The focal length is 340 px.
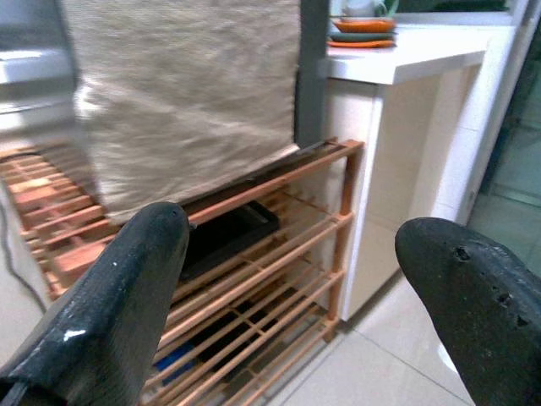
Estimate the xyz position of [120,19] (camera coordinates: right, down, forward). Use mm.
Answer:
(-146, -173, 324)

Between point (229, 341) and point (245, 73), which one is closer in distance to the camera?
point (245, 73)

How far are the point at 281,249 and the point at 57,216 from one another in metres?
0.396

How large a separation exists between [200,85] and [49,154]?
1.194 feet

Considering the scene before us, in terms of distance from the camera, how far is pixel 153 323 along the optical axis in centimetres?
7.8

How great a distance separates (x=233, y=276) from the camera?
1.987 ft

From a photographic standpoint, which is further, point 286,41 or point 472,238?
point 286,41

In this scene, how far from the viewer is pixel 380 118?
0.661m

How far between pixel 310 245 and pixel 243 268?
153 millimetres

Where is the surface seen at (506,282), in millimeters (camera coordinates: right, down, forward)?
(44, 16, 63)

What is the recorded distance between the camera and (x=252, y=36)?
429mm

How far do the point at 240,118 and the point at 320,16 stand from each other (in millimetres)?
218

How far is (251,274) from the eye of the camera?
63.6cm

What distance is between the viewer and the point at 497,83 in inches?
35.91

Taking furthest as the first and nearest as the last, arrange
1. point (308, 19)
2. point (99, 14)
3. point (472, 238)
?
point (308, 19)
point (99, 14)
point (472, 238)

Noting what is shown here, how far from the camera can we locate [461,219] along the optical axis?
1.129 meters

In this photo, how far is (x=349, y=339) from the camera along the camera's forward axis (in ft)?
3.175

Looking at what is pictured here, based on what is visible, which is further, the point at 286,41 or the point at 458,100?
the point at 458,100

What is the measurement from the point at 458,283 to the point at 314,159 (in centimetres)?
56.4

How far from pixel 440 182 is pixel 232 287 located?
2.566 feet

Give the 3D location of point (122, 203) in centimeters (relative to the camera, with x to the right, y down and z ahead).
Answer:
(-17.3, 0.6, 39.0)

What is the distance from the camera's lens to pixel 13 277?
2.450ft

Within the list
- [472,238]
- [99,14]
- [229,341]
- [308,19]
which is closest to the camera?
[472,238]
